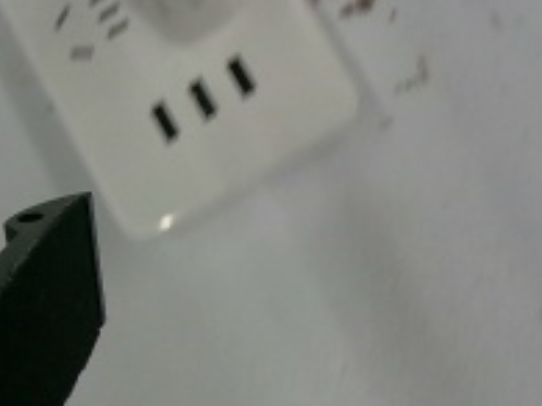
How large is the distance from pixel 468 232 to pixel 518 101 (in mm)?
48

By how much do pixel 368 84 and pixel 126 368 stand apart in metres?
0.134

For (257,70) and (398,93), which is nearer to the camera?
(257,70)

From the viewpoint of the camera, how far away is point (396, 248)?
8.29 inches

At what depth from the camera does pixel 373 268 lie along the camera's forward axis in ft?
0.693

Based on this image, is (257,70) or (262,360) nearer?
(257,70)

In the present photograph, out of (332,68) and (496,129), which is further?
(496,129)

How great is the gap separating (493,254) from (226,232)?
0.305 ft

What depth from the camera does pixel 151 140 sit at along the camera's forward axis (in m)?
0.191

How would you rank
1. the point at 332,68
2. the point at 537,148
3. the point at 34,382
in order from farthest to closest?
1. the point at 537,148
2. the point at 332,68
3. the point at 34,382

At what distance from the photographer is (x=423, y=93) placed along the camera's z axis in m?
0.210

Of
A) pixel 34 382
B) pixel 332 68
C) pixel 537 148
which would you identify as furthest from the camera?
pixel 537 148

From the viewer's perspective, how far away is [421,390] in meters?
0.209

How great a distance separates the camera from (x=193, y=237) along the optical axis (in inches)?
8.59

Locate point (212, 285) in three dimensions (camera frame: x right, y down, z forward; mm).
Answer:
(-21, 29, 217)

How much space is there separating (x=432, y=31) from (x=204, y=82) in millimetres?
83

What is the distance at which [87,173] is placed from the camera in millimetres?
223

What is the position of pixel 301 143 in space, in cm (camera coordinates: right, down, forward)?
(0.9, -1.8, 18.6)

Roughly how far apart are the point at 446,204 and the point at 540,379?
2.64 inches

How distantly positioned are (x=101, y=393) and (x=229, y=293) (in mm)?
60

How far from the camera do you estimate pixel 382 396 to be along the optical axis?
21.0 cm

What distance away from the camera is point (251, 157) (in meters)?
0.187

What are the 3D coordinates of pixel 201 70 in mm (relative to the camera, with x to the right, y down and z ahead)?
(-22, -42, 189)
